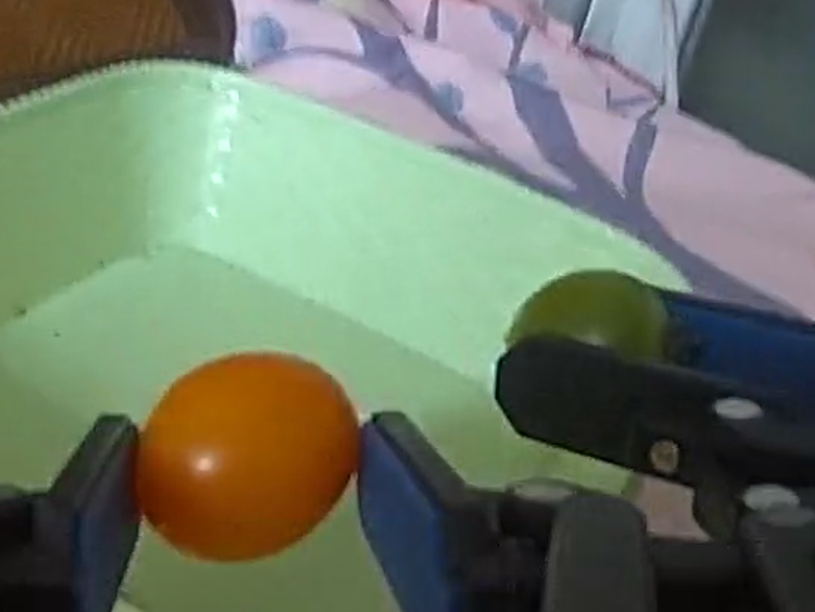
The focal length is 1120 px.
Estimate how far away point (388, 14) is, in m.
0.50
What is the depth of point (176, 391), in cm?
14.1
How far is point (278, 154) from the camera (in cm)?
30.7
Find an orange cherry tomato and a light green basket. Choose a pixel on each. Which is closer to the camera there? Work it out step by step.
Orange cherry tomato: pixel (251, 447), depth ≈ 13.4 cm
Light green basket: pixel (11, 278), depth ≈ 27.8 cm
Comparison: 13.4 < 27.8
Closer to the camera: orange cherry tomato
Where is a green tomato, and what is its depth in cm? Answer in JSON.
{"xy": [615, 312], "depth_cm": 17.9}
